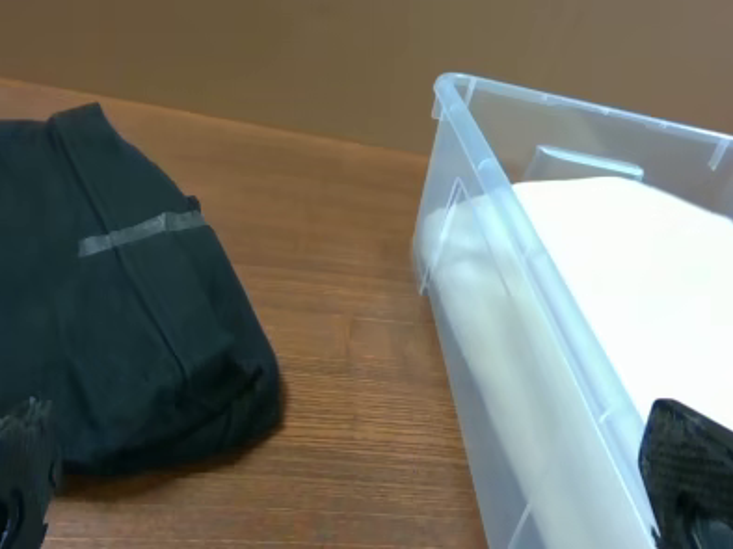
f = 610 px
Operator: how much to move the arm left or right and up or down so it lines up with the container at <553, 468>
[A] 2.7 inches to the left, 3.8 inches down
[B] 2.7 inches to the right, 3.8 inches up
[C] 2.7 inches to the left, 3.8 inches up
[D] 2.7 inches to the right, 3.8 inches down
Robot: D
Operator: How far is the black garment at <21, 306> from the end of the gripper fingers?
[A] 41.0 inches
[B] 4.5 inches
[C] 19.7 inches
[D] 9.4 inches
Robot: D
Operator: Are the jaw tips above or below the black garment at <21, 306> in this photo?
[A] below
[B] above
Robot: A
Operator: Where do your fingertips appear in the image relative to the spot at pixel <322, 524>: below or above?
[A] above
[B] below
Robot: A
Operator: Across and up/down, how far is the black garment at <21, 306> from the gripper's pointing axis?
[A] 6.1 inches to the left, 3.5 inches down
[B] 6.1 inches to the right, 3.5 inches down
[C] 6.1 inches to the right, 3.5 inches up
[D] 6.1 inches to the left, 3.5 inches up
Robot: A
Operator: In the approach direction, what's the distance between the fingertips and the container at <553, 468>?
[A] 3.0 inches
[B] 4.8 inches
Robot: A
